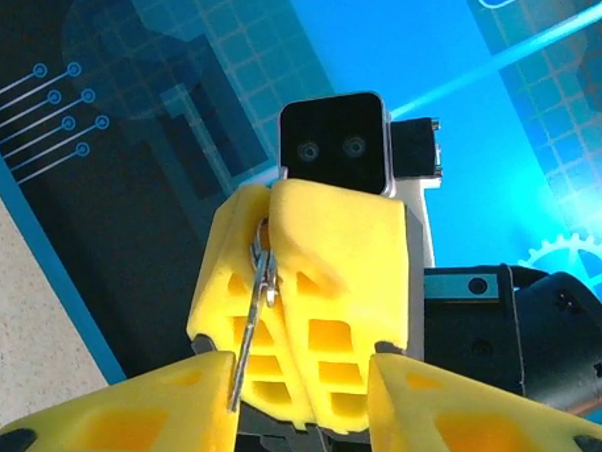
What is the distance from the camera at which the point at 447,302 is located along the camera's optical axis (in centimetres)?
16.7

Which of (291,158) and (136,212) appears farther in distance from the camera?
(136,212)

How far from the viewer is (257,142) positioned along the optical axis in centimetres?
64.0

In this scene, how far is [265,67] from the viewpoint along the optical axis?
623 mm

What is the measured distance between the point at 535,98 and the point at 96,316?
63.0 centimetres

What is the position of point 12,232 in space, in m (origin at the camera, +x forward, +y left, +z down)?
(0.586, 0.333, 0.007)

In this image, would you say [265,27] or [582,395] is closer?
[582,395]

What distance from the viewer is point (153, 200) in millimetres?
656

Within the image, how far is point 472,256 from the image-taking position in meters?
0.662

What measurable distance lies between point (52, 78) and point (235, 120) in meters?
0.238

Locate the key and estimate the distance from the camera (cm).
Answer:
(256,303), 10.1 cm

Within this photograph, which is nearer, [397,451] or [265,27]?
[397,451]

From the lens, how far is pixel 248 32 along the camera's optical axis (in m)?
0.616

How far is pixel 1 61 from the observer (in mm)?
626

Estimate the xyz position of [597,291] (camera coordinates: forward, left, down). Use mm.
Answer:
(670, -384, 85)

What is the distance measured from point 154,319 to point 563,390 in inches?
22.26

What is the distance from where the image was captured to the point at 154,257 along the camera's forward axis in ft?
2.197
